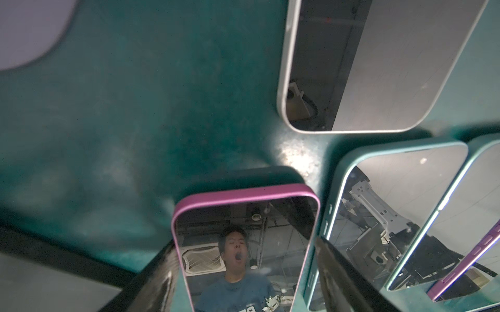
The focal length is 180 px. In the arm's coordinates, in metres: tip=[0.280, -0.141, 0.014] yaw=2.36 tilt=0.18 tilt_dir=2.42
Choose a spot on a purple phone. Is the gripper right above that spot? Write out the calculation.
Purple phone: pixel (242, 233)
Where the gripper would land: (245, 250)
Offset right in the picture ~ -0.002 m
Offset up in the picture ~ 0.012 m
Picture right, in the arm's axes = (cos(yaw), sin(yaw)) = (cos(2.36), sin(2.36)) = (-0.710, 0.704)
Picture up, in the arm's axes = (-sin(yaw), cos(yaw)) = (-0.704, -0.710)
Move = offset right * picture right + offset up * picture up = -0.002 * (-0.710, 0.704) + 0.012 * (-0.704, -0.710) = (-0.007, -0.010) m
Goal = tip + move = (0.280, -0.141) + (-0.007, -0.010) = (0.273, -0.151) m
Length of the move = sqrt((-0.007)**2 + (-0.010)**2) = 0.012 m
Lined up (within 0.02 m)? 0.012 < 0.02, so yes
